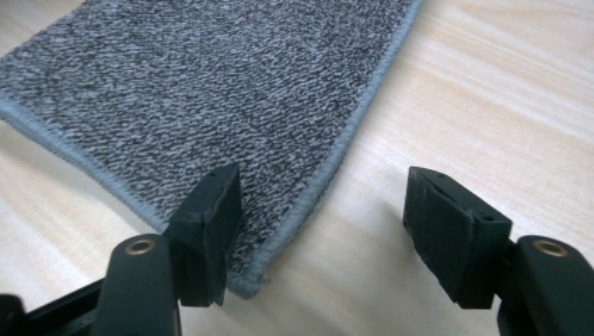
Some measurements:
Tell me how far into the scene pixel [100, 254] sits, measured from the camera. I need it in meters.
It's 0.105 m away.
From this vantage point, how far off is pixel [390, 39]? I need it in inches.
Around 5.2 in.
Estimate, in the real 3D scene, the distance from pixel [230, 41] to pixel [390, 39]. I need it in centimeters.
Somewhere around 7.0 cm.
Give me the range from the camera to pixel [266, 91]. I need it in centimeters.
Maybe 11.7 cm.
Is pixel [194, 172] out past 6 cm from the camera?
yes
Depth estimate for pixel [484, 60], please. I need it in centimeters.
Close to 14.3 cm.
